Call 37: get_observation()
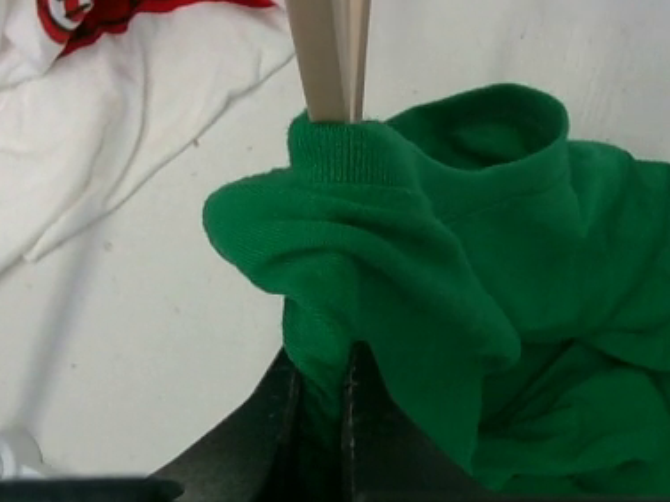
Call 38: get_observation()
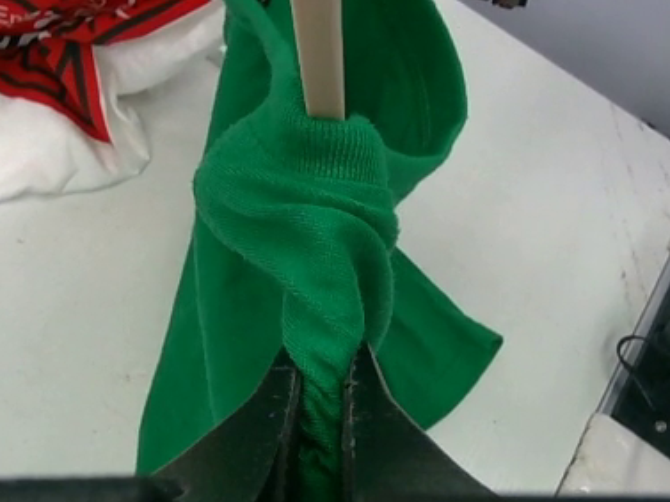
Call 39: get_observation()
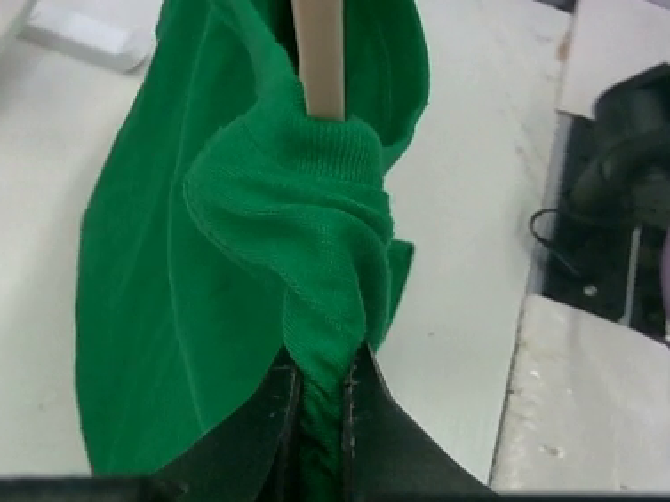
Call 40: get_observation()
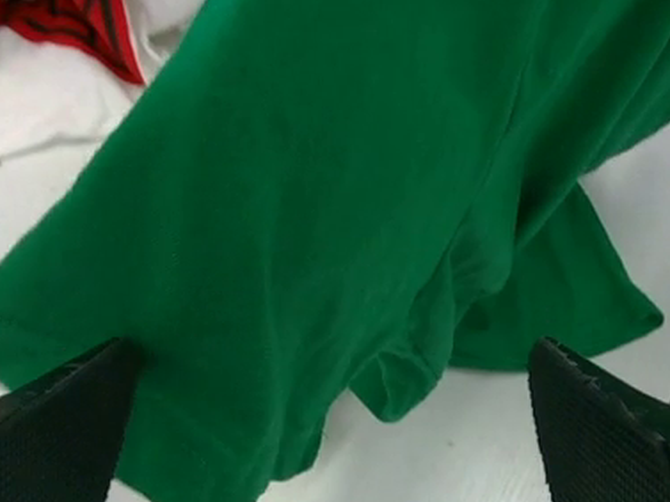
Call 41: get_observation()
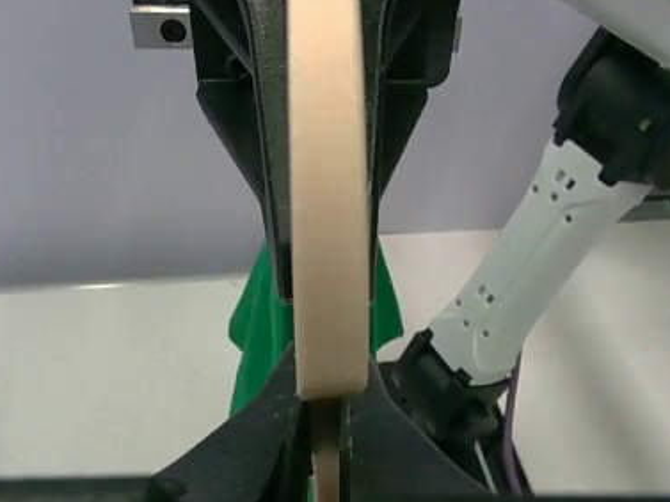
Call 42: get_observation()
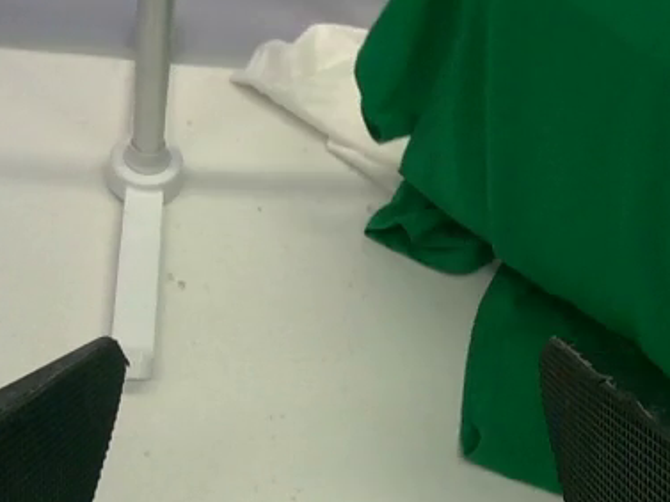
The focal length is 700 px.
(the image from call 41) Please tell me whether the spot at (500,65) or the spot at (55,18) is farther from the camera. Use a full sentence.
Comparing the spot at (55,18) and the spot at (500,65), the more distant object is the spot at (500,65).
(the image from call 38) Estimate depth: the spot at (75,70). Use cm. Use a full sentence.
In camera coordinates, the spot at (75,70) has a depth of 56.1 cm.
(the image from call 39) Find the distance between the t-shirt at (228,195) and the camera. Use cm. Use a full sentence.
The estimated depth of the t-shirt at (228,195) from the camera is 13.4 cm.
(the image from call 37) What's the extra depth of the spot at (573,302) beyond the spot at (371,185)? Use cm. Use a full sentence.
The offset in depth of the spot at (573,302) relative to the spot at (371,185) is 23.6 cm.
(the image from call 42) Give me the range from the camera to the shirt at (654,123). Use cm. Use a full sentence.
The depth at the shirt at (654,123) is 34.4 cm.
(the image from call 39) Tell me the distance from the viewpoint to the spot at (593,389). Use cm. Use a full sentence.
The depth of the spot at (593,389) is 52.7 cm.
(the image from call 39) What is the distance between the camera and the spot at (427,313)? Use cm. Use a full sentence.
From the lens, the spot at (427,313) is about 54.4 cm away.
